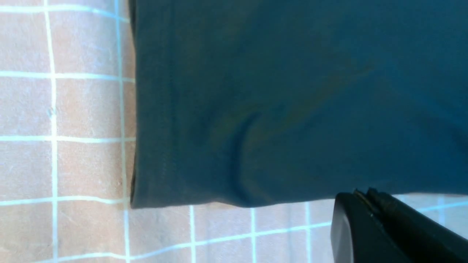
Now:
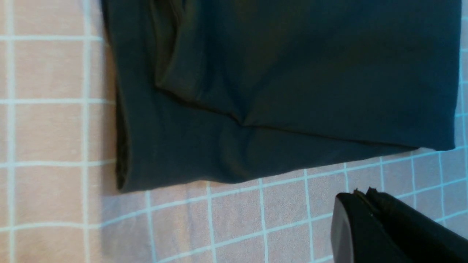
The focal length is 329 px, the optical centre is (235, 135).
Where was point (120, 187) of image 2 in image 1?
moved
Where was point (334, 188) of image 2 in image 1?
hidden
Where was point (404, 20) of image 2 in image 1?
out of view
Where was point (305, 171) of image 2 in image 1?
hidden
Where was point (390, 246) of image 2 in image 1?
on the gripper
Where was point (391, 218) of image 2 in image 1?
on the gripper
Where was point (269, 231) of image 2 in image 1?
out of view
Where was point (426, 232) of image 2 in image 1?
on the gripper
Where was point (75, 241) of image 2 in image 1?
out of view
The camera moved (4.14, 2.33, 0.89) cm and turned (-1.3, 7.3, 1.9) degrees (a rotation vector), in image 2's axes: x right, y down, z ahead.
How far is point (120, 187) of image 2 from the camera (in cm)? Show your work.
In image 1: it moved, so can't triangulate
Estimated depth ≈ 23.0 cm
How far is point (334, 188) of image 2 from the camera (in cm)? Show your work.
In image 1: hidden, so can't triangulate
Estimated depth ≈ 31.7 cm
